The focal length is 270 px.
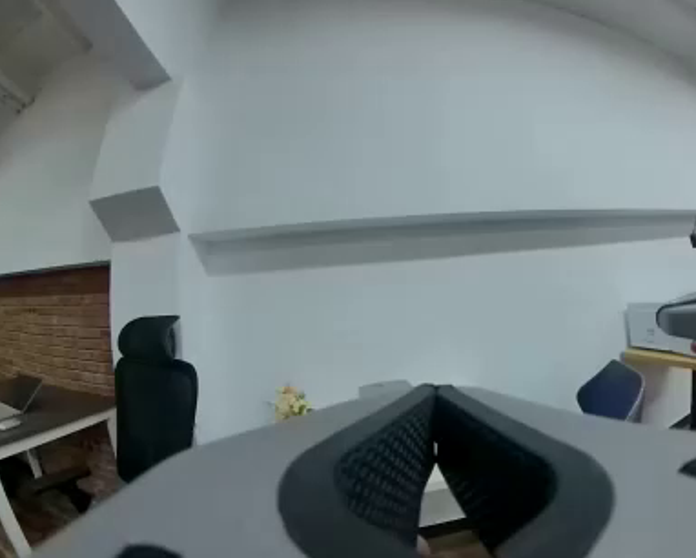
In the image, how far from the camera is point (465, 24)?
1.053m

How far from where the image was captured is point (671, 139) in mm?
855

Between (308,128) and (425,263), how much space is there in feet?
2.476

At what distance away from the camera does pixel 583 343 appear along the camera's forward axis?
1.021 meters

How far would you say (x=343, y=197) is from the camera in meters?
1.030

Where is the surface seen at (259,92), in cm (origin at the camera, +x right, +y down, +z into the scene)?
(-44.3, -82.5, 111.6)

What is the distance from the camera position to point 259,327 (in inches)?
46.69

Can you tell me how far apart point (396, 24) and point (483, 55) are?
495 mm

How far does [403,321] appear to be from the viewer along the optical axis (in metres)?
1.126

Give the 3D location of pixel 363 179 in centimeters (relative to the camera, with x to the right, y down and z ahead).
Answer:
(5.0, -38.3, 102.8)

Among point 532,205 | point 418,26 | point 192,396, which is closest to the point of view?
point 192,396

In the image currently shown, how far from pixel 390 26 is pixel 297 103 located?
2.225ft

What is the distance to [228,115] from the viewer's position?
1.118m

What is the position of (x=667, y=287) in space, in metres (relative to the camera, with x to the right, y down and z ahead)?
(1.893, 0.105, 0.958)

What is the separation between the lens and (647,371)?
955 millimetres

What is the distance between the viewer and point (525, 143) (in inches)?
38.11

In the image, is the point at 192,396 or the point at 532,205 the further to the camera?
the point at 532,205

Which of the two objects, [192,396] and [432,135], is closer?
[192,396]

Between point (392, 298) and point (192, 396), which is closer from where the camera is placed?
point (192, 396)

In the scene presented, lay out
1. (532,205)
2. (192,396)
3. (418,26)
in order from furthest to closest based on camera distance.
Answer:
1. (418,26)
2. (532,205)
3. (192,396)

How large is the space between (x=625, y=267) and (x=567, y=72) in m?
1.200

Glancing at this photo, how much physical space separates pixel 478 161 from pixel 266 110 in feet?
3.095

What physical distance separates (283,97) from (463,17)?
112.0cm
